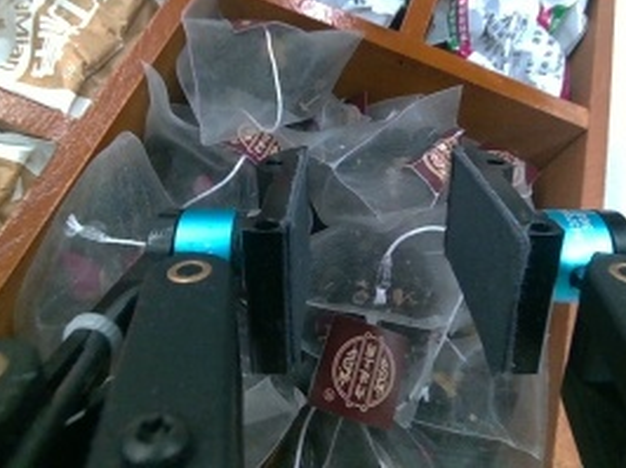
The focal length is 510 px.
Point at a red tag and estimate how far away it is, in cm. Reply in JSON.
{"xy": [361, 372], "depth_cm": 11.1}
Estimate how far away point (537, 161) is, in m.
0.16
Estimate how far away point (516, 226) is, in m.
0.08
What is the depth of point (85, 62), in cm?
13.0
